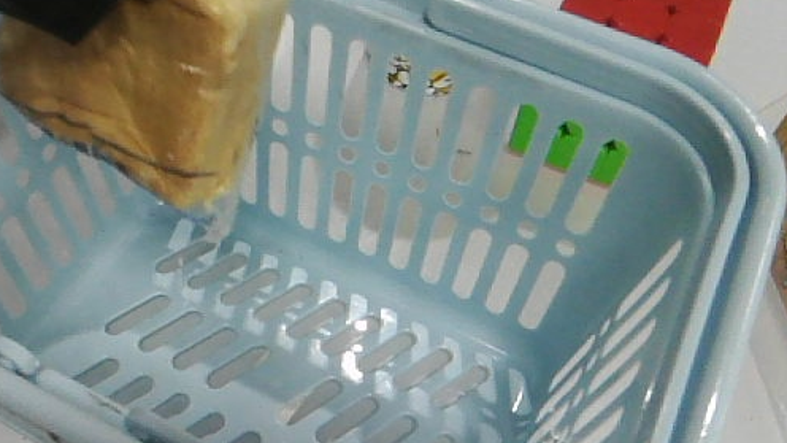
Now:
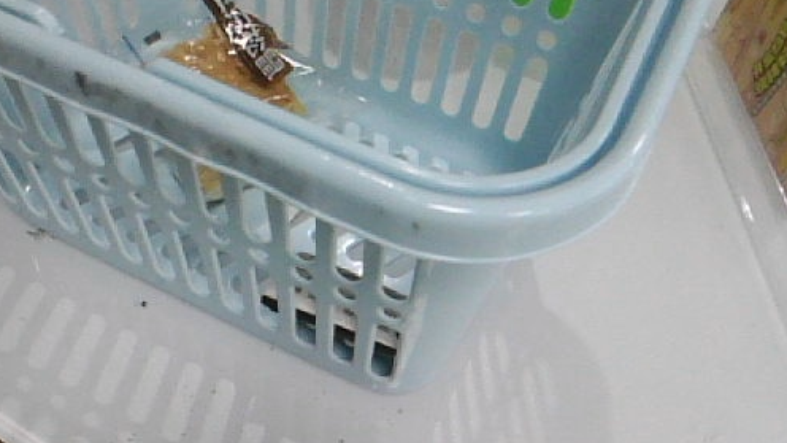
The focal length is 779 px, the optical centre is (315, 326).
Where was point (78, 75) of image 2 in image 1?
[53, 435]
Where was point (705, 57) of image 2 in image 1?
hidden
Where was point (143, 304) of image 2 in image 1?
out of view
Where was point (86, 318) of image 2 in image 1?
out of view
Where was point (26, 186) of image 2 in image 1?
hidden
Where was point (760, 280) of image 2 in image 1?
out of view
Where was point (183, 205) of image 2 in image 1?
out of view
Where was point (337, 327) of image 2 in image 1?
out of view
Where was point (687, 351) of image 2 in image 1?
out of view
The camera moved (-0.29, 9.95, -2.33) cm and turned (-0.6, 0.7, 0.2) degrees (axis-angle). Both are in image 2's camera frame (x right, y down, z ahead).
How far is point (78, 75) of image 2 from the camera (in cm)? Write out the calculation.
Match in image 1: (53, 435)
Lens distortion: small
Without the rotation = (53, 435) rotated by (0.6, -0.7, -0.2) degrees = (43, 428)
Parallax in y = 428 - 75 = 353 px
Pixels from centre = 428 - 326 = 102 px
Depth = (focal length * move down - pixels from centre * move ahead) / parallax = (779 * 9.95 - 102 * (-2.33)) / 353 = (7751.05 - (-237.66)) / 353 = 7988.71 / 353 = 22.6 cm
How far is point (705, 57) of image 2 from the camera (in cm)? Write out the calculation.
Match in image 1: hidden, so can't triangulate
Estimated depth: about 51.5 cm
